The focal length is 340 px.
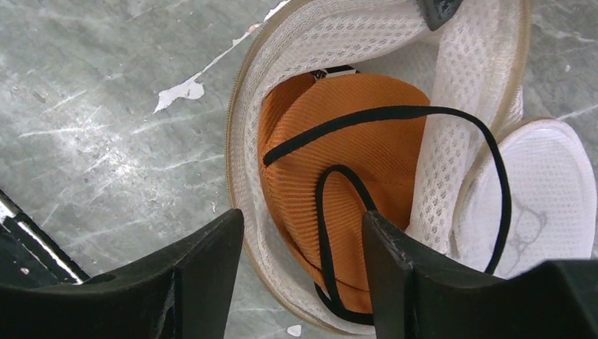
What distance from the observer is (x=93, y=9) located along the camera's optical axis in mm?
215

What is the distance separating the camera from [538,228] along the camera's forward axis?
0.243 m

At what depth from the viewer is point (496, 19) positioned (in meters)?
0.147

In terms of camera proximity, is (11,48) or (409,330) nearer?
(409,330)

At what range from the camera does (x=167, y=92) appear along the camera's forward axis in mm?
220

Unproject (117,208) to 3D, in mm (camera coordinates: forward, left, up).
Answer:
(222, 116, -25)

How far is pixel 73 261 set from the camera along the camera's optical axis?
22.1cm

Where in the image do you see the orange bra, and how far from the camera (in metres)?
(345,168), 0.156 metres

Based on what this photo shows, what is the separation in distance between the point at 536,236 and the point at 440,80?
165 mm

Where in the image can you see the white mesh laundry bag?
(447, 145)

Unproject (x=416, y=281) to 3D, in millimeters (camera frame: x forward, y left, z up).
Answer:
(69, -25, -23)

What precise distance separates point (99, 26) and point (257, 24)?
0.317ft

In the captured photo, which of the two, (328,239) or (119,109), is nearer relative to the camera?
(328,239)

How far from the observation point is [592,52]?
240 millimetres

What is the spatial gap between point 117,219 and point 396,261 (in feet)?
0.647

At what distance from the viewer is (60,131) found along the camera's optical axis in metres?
0.217

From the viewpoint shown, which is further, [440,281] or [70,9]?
[70,9]

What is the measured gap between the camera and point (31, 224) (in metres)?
0.218

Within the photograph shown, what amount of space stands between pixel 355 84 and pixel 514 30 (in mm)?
73
